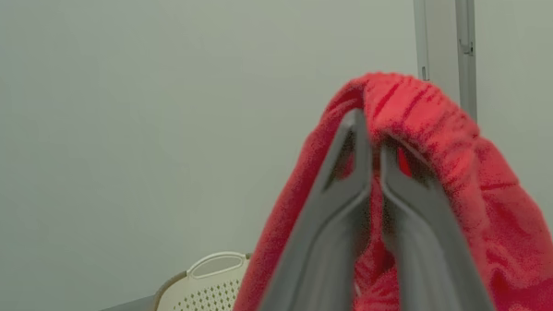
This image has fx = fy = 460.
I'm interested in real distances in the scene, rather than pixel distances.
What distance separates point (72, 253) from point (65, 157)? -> roughly 0.18 m
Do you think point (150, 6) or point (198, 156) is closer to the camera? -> point (150, 6)
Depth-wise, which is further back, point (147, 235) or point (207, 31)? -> point (147, 235)
